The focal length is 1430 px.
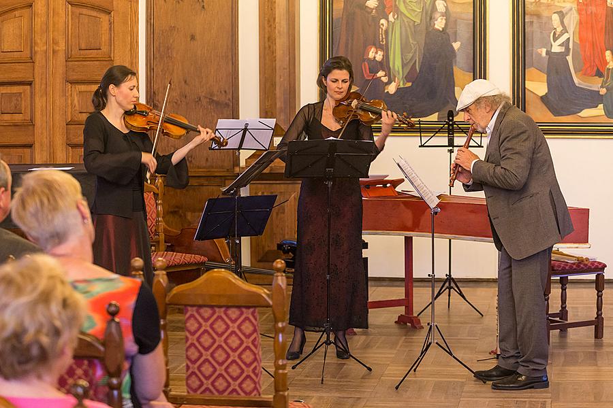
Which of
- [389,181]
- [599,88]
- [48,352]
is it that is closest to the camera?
[48,352]

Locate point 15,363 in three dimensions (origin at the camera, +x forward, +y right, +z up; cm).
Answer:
(251, -51, -28)

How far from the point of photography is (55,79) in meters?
13.1

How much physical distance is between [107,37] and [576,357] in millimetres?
6037

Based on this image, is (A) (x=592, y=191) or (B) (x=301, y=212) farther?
(A) (x=592, y=191)

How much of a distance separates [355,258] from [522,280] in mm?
1518

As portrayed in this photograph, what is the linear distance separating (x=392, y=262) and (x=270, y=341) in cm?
486

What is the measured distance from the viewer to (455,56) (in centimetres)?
1400

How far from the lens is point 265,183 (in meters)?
12.9

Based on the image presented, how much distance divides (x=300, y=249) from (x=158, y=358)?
527 centimetres

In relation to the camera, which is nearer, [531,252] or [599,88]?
[531,252]

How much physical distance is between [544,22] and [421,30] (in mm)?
1194

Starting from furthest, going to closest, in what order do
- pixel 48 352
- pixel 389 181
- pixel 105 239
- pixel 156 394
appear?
pixel 389 181
pixel 105 239
pixel 156 394
pixel 48 352

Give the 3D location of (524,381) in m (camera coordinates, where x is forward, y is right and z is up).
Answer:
(7.54, 1.15, -0.94)

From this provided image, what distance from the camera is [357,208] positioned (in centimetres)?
876

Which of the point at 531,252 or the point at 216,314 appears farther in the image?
the point at 531,252

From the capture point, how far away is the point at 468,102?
7.56 metres

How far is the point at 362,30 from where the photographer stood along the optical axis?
14105 mm

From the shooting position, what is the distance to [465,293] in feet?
42.7

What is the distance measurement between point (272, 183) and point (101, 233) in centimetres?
570

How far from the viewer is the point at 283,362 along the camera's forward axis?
14.1 ft

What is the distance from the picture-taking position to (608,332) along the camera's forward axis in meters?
10.1

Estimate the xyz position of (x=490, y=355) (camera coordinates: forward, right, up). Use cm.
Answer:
(883, 114, -94)
